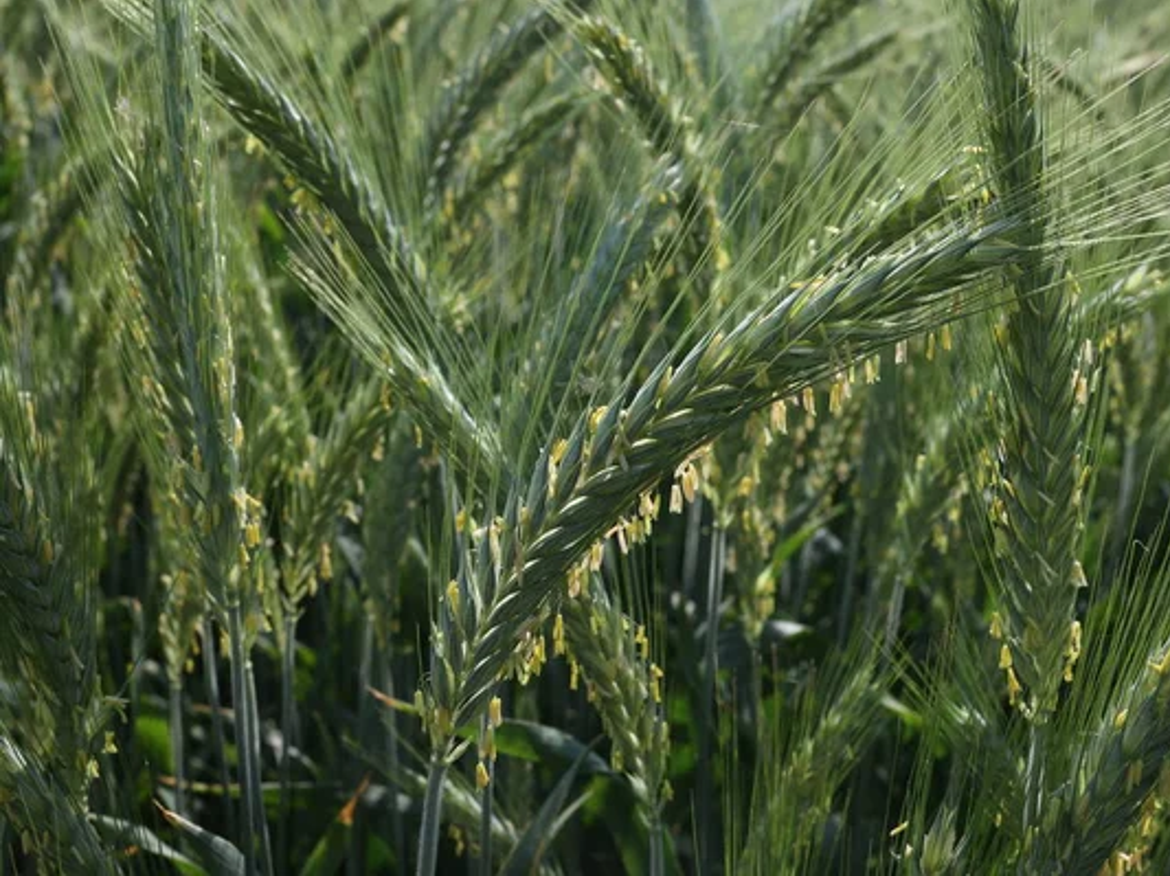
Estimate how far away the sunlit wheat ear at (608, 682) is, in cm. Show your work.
Edges: (577, 596), (666, 801)
Actual size: about 4.5 cm
Apparent size = sqrt((666 - 577)^2 + (801 - 596)^2) = 223 px
Focal length: about 3280 px
Depth = focal length * actual size / apparent size = 3280 * 4.5 / 223 = 66.2 cm
